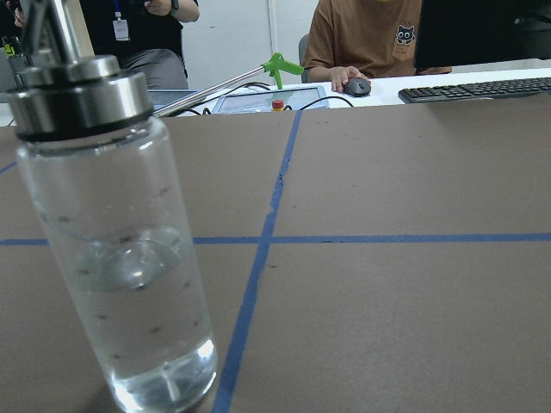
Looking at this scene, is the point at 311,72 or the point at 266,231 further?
the point at 311,72

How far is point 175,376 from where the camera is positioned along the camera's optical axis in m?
0.19

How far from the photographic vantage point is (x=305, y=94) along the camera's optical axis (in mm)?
1094

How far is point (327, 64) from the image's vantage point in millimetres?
1517

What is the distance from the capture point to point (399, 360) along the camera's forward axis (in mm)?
227

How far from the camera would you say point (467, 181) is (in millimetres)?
411

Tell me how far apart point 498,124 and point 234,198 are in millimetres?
390

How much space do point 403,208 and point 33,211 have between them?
389mm

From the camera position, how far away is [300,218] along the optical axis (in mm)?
373

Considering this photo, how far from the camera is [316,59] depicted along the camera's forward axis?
4.945 ft

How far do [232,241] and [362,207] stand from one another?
0.13 meters

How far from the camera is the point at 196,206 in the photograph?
0.41 m

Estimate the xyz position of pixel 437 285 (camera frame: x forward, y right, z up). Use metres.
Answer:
(0.279, 0.113, -0.056)

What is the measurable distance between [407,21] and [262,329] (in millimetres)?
1452

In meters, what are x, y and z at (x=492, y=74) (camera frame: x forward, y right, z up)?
(1.193, 0.647, 0.394)

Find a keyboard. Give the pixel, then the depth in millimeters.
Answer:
(483, 89), 1012 millimeters

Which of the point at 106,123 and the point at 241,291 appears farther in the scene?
the point at 241,291

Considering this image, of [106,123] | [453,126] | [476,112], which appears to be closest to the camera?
[106,123]
